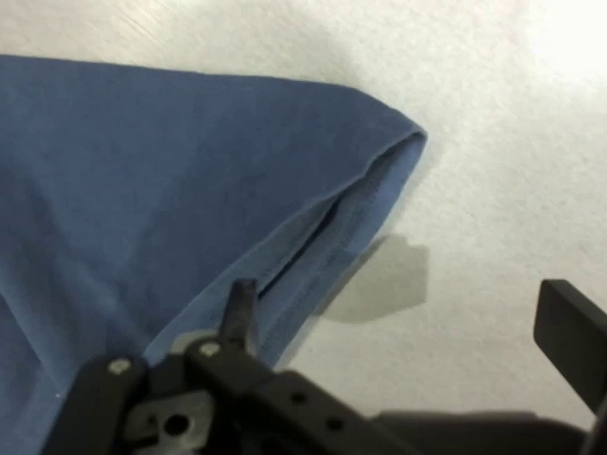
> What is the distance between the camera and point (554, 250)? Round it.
Approximately 24 cm.
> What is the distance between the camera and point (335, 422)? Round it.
Approximately 9 cm.
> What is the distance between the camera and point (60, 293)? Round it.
Approximately 25 cm.
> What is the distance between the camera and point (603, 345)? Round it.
Approximately 13 cm.
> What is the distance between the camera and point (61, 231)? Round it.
Approximately 25 cm.
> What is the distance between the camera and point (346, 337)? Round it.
Approximately 26 cm.
